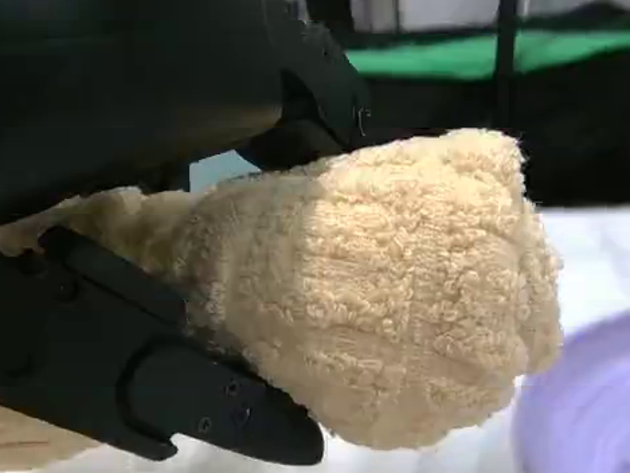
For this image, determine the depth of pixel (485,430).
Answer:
About 20.4 centimeters.
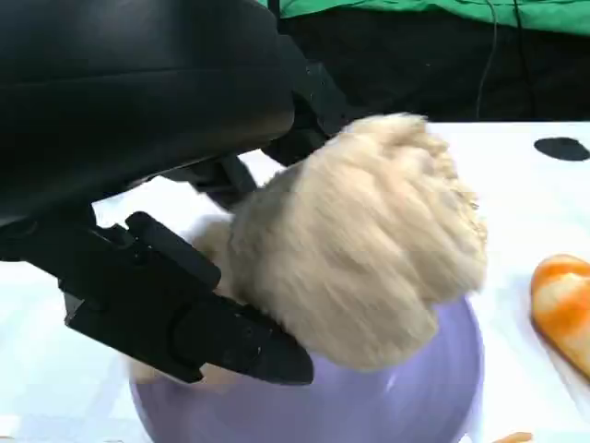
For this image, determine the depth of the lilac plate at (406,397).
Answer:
About 19.4 centimeters.
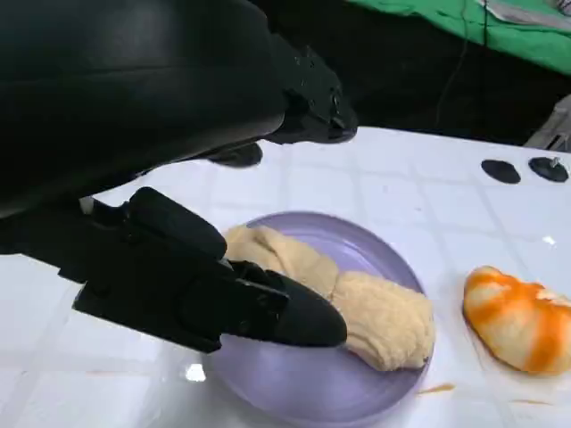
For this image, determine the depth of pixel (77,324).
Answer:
About 27.8 centimeters.
